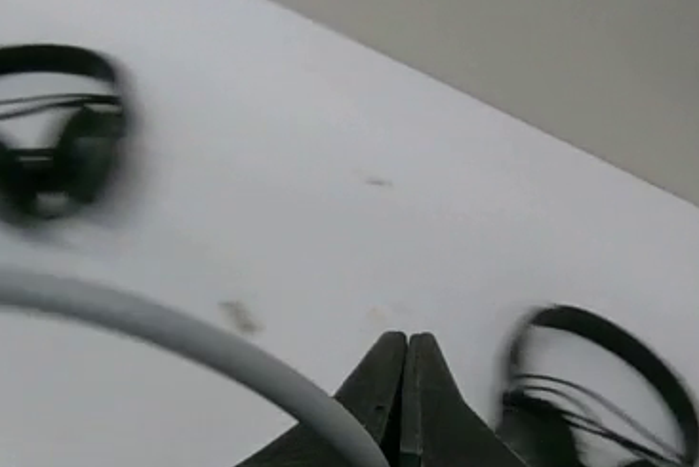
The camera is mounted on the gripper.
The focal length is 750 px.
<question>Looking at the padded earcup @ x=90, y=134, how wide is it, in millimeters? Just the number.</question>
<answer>38</answer>
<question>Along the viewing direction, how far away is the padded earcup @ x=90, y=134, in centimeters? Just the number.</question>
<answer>49.7</answer>
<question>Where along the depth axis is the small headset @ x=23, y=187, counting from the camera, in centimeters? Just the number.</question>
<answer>48.6</answer>
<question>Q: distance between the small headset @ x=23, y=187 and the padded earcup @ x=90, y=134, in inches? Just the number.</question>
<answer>2.1</answer>
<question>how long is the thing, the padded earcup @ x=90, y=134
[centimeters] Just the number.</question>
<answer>6.1</answer>
